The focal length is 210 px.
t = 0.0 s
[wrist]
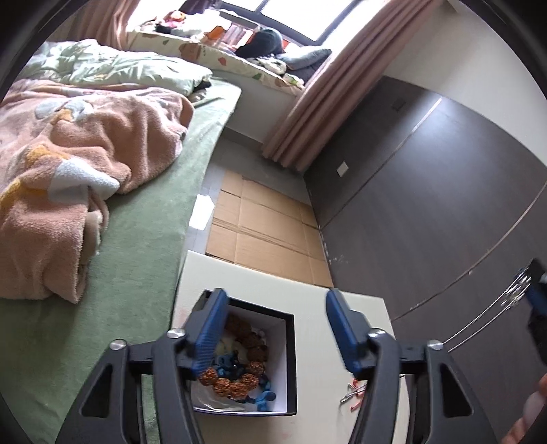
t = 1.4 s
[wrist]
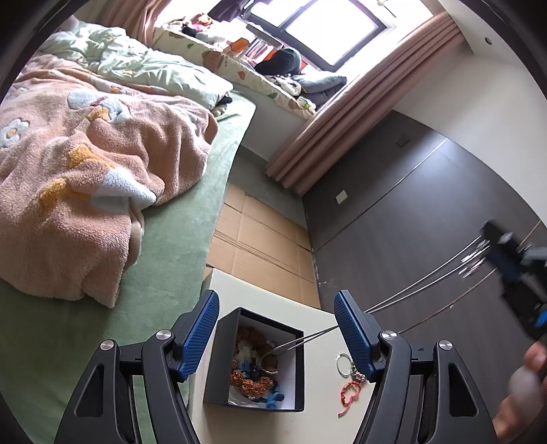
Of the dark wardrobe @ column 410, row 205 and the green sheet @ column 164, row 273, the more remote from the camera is the dark wardrobe.
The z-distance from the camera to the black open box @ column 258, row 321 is 24.6 centimeters.
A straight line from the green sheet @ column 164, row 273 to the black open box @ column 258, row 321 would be 13.8 centimeters long.
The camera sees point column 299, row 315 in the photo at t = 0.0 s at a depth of 30.3 centimeters.
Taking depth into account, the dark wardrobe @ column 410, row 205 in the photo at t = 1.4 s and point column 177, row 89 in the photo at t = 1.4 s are 112.7 centimeters apart.
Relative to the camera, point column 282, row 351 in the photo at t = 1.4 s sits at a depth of 27.0 centimeters.
